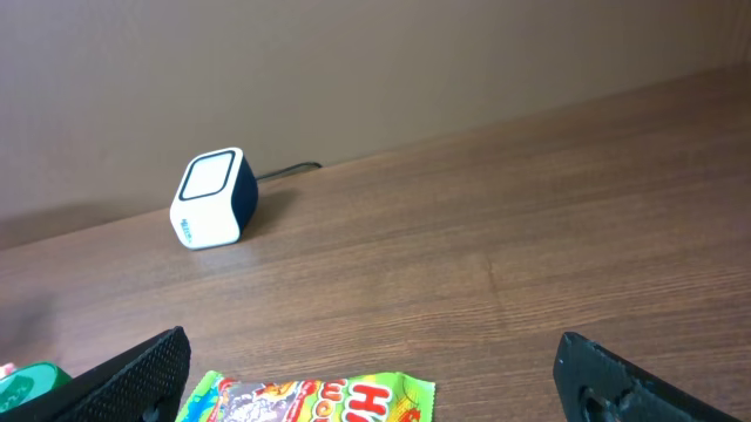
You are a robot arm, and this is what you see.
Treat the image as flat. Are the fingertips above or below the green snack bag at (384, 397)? above
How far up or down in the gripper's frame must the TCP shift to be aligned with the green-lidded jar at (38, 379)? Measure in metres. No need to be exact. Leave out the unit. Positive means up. -0.13
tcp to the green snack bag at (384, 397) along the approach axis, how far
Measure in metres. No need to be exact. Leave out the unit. 0.09
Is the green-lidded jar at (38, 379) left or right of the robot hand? left
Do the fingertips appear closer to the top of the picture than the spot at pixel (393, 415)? yes
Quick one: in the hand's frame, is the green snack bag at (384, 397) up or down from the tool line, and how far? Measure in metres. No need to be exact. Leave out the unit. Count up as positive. -0.13
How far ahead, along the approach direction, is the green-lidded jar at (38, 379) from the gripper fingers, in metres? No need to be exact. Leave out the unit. 0.10
